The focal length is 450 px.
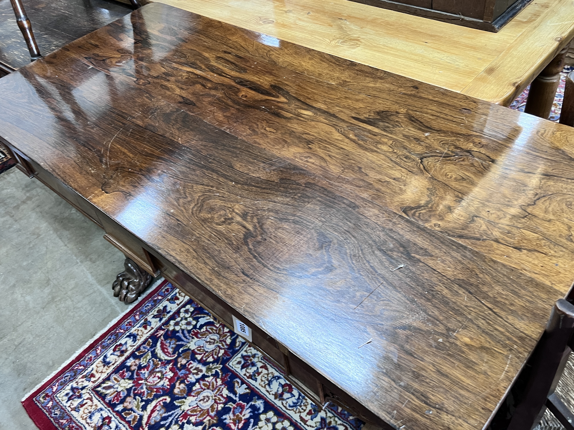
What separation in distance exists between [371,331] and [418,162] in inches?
15.3

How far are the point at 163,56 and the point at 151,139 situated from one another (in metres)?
0.42

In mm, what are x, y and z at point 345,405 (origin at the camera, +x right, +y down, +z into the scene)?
(98, 320, 752)

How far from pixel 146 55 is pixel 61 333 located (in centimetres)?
90

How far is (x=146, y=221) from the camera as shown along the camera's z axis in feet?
2.79

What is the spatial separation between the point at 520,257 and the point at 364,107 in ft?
1.61

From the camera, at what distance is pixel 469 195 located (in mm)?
799

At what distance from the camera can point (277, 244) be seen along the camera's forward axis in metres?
0.77

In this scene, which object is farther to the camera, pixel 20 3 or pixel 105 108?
pixel 20 3

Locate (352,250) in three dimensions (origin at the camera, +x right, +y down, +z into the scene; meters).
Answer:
(0.11, 0.06, 0.74)

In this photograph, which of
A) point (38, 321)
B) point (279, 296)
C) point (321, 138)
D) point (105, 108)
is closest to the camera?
point (279, 296)

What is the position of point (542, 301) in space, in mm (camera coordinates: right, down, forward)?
(360, 122, 632)

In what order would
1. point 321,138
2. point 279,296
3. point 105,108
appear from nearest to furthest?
point 279,296, point 321,138, point 105,108

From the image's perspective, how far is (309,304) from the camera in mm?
677

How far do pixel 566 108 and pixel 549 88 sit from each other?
51 centimetres

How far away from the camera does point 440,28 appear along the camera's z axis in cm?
130

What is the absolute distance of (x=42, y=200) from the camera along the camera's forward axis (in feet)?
6.15

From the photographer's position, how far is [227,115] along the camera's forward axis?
1.07 meters

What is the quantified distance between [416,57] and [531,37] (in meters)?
0.32

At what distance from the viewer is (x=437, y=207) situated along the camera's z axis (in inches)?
31.0

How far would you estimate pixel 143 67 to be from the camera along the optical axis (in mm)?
1306

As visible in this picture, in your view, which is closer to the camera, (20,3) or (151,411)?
(151,411)

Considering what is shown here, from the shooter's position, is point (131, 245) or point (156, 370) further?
point (156, 370)
